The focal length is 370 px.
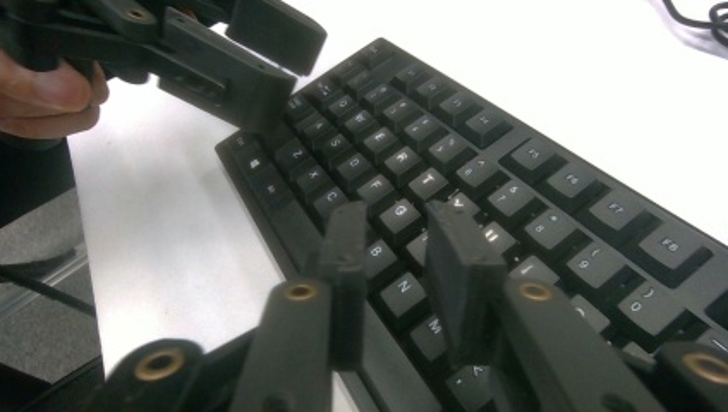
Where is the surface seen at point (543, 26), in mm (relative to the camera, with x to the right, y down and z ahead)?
(116, -115, 238)

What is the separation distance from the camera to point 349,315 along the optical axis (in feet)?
0.227

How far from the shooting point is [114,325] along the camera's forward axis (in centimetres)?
18.7

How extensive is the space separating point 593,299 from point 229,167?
18.4cm

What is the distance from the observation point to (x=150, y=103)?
0.985ft

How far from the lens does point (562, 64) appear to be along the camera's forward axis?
8.45 inches

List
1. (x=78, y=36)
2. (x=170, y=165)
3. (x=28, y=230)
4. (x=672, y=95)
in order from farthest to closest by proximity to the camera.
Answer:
(x=28, y=230) > (x=170, y=165) > (x=672, y=95) > (x=78, y=36)

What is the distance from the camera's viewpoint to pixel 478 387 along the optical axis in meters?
0.115

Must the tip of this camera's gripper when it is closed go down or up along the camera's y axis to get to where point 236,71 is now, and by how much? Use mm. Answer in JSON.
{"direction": "up", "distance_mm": 49}

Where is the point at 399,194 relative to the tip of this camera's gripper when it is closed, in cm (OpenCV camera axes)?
(0.7, -1.2, 5.4)

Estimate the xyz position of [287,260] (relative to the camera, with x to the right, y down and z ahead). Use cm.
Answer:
(-3.4, 2.4, 16.6)

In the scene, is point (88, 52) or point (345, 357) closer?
point (345, 357)

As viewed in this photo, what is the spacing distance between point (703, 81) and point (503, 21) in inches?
4.64

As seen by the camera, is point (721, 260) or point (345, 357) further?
point (721, 260)

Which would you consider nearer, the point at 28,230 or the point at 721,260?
the point at 721,260

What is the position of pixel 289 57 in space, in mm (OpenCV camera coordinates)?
(-35, -71, 178)

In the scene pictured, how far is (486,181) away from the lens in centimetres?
15.5

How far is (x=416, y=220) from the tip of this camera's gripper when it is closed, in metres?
0.043

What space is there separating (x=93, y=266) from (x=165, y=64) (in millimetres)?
159

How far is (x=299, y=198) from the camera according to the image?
185 mm

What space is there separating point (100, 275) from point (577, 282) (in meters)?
0.236

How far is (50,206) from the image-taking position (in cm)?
129.8

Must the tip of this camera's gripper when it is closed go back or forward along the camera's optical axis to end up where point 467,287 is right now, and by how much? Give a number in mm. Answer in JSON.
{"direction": "back", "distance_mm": 40}

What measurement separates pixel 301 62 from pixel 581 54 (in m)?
0.162

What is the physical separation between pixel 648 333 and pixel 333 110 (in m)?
0.167

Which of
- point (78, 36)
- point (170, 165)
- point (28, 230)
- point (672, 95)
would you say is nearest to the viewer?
point (78, 36)

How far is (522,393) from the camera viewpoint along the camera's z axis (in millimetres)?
63
